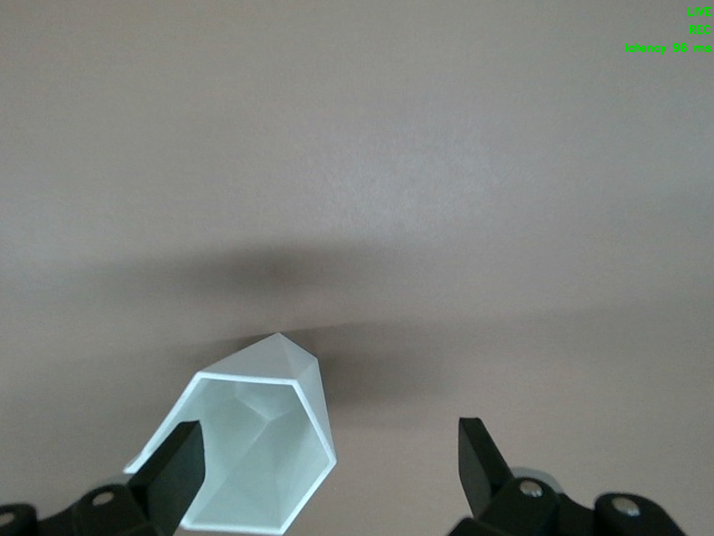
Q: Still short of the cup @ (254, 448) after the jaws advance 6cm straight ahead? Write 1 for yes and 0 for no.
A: 1
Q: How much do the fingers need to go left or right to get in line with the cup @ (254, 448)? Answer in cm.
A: Left 4.9cm.
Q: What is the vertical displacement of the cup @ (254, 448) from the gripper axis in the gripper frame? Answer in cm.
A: Down 5.2cm.
